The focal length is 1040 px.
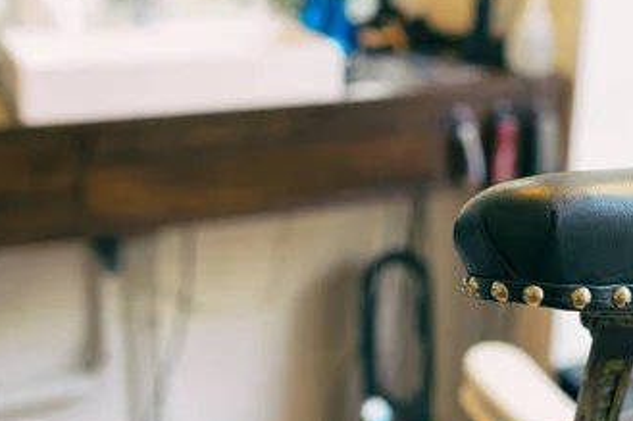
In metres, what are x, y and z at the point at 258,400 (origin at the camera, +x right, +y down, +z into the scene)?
(-0.12, 0.41, 2.26)

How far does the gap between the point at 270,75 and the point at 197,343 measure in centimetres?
74

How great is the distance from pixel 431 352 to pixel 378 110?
0.69m

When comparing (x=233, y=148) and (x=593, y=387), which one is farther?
(x=233, y=148)

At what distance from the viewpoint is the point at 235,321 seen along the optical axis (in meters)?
2.18

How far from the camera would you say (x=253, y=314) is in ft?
7.18

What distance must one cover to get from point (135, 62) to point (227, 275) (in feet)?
2.17

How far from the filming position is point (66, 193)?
157cm

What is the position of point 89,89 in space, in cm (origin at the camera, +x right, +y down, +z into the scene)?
(-33, -18, 156)

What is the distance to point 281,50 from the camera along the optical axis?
1654 mm

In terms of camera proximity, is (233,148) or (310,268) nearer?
(233,148)

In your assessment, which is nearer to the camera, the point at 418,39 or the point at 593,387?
the point at 593,387

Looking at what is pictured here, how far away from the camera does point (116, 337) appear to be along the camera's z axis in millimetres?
2119

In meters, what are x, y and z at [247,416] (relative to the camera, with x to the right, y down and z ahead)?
(-0.15, 0.44, 2.26)

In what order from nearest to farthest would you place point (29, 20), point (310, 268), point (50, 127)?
1. point (50, 127)
2. point (29, 20)
3. point (310, 268)

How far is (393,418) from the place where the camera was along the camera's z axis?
2204 mm

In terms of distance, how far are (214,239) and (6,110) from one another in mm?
596

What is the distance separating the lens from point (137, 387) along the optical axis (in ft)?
7.11

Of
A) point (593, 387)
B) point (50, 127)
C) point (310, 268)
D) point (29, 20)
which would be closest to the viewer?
point (593, 387)

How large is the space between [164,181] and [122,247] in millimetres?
461

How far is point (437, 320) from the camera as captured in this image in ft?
7.50

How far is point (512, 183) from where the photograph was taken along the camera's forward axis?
662mm

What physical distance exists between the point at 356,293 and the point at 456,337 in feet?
0.83
